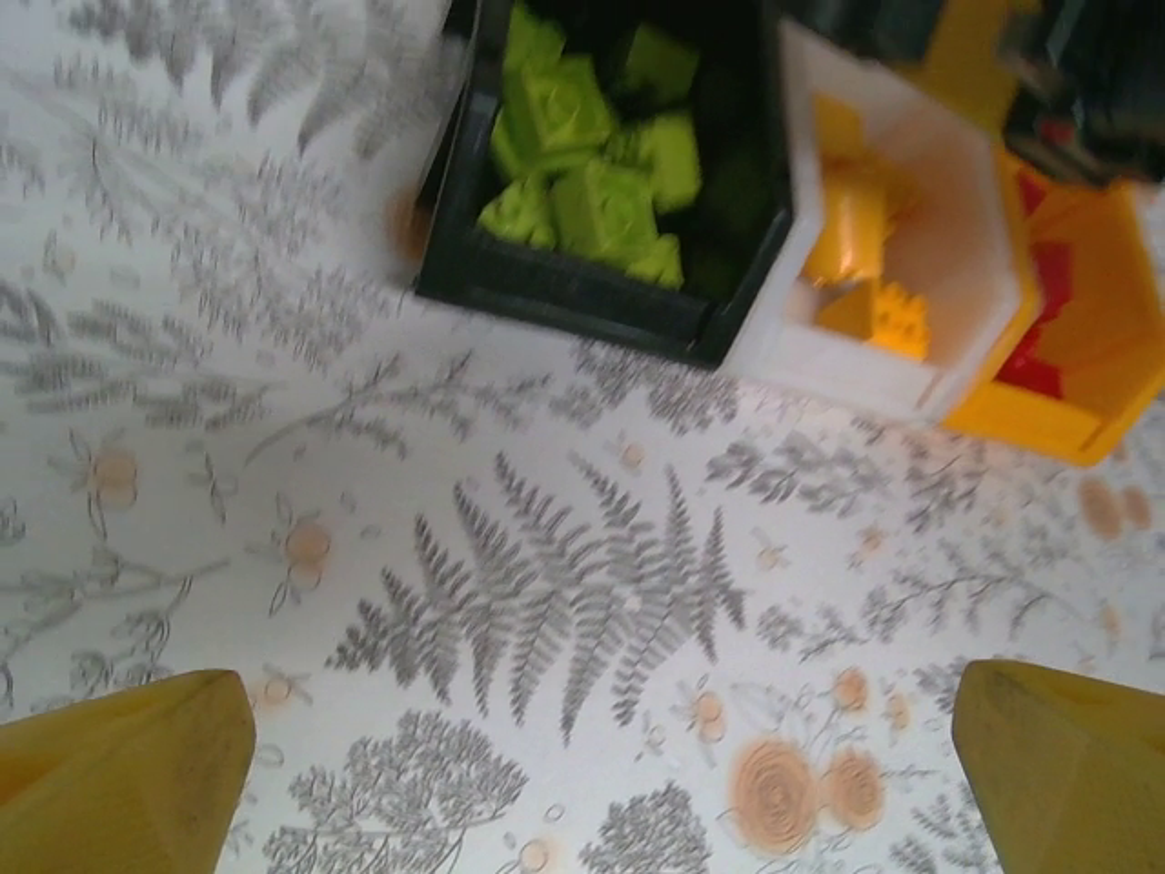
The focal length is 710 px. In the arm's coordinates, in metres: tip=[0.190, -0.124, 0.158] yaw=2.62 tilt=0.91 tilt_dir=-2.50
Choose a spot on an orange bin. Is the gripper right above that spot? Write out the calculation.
Orange bin: at (1093, 410)
Spot straight below the gripper: (382, 701)
Offset right in the picture ~ 0.353 m
Offset up in the picture ~ 0.143 m
Picture right, in the arm's axes = (cos(yaw), sin(yaw)) = (cos(2.62), sin(2.62)) = (-0.867, 0.498)
Picture up, in the arm's axes = (-sin(yaw), cos(yaw)) = (-0.498, -0.867)
Move = offset right * picture right + offset up * picture up = 0.353 * (-0.867, 0.498) + 0.143 * (-0.498, -0.867) = (-0.377, 0.052) m
Goal = tip + move = (0.190, -0.124) + (-0.377, 0.052) = (-0.187, -0.072) m
Length of the move = sqrt((-0.377)**2 + 0.052**2) = 0.381 m
Lined up (within 0.02 m)? 0.381 >= 0.02, so no
